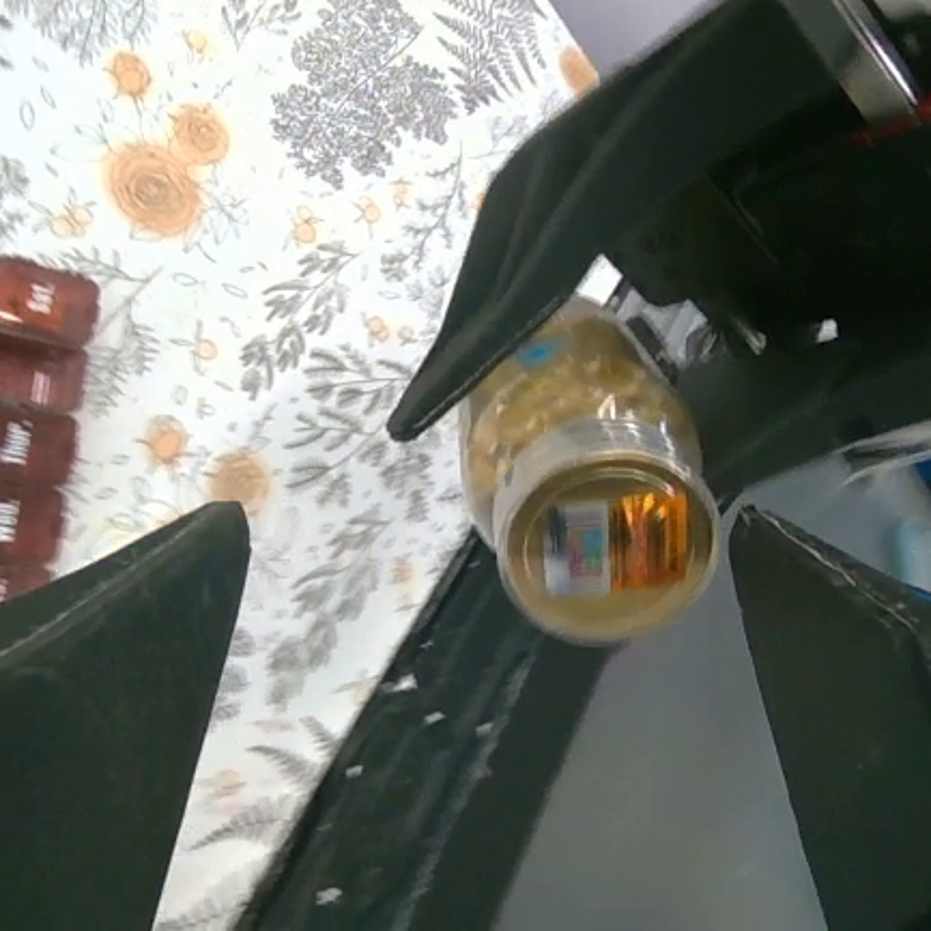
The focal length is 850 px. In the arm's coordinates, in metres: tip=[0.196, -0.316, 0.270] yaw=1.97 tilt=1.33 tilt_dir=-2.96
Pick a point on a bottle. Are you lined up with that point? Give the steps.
Bottle: at (588, 495)
Spot straight below the gripper: (489, 524)
Error right in the picture: about 0.008 m
Error up in the picture: about 0.004 m
Picture right, in the arm's axes = (cos(yaw), sin(yaw)) = (cos(1.97), sin(1.97)) = (-0.389, 0.921)
Picture up, in the arm's axes = (-sin(yaw), cos(yaw)) = (-0.921, -0.389)
Move = error right * picture right + error up * picture up = 0.008 * (-0.389, 0.921) + 0.004 * (-0.921, -0.389) = (-0.007, 0.006) m
New position = tip + move = (0.196, -0.316) + (-0.007, 0.006) = (0.189, -0.310) m
Length of the move = sqrt((-0.007)^2 + 0.006^2) = 0.009 m
Lined up (within 0.02 m)? 0.009 < 0.02, so yes
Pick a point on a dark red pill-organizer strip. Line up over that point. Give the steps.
Dark red pill-organizer strip: at (1, 532)
Spot straight below the gripper: (489, 524)
Error right in the picture: about -0.034 m
Error up in the picture: about 0.032 m
Picture right, in the arm's axes = (cos(yaw), sin(yaw)) = (cos(1.97), sin(1.97)) = (-0.389, 0.921)
Picture up, in the arm's axes = (-sin(yaw), cos(yaw)) = (-0.921, -0.389)
Move = error right * picture right + error up * picture up = -0.034 * (-0.389, 0.921) + 0.032 * (-0.921, -0.389) = (-0.016, -0.044) m
New position = tip + move = (0.196, -0.316) + (-0.016, -0.044) = (0.180, -0.360) m
Length of the move = sqrt((-0.016)^2 + (-0.044)^2) = 0.047 m
Already lined up (within 0.02 m)? 0.047 >= 0.02, so no
